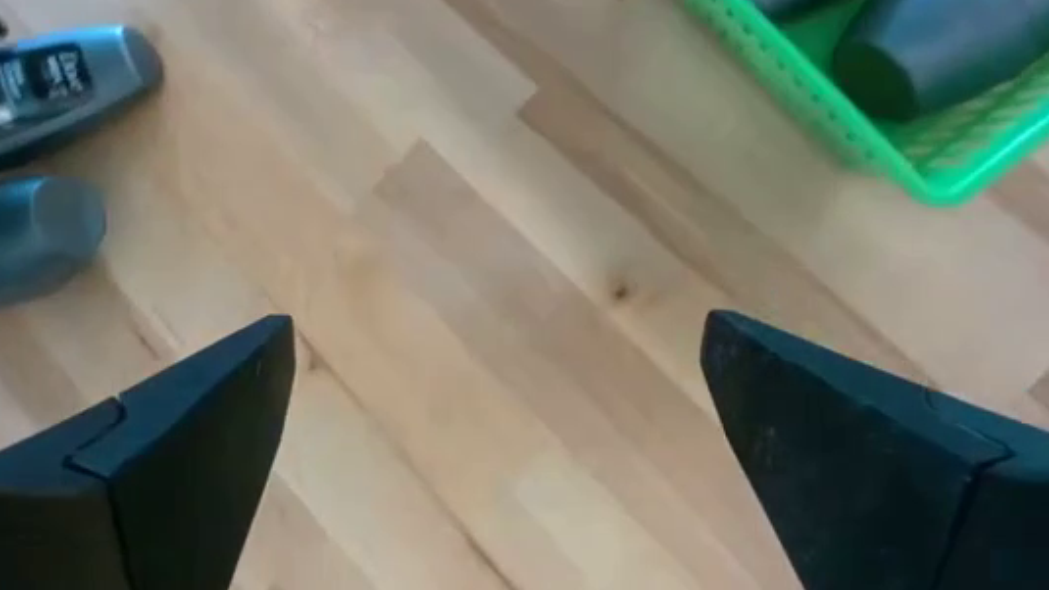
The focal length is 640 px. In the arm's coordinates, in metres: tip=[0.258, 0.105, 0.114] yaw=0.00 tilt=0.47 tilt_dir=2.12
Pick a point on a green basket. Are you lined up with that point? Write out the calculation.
Green basket: pixel (849, 108)
Going straight down, the gripper lands at: (573, 306)
Offset right in the picture: about 0.074 m
Offset up in the picture: about 0.055 m
Picture right, in the arm's axes = (cos(yaw), sin(yaw)) = (cos(0.00), sin(0.00)) = (1.000, 0.000)
Picture up, in the arm's axes = (-sin(yaw), cos(yaw)) = (0.000, 1.000)
Move = offset right * picture right + offset up * picture up = 0.074 * (1.000, 0.000) + 0.055 * (0.000, 1.000) = (0.074, 0.055) m
New position = tip + move = (0.258, 0.105) + (0.074, 0.055) = (0.332, 0.160) m
Length of the move = sqrt(0.074^2 + 0.055^2) = 0.092 m
Lined up (within 0.02 m)? 0.092 >= 0.02, so no
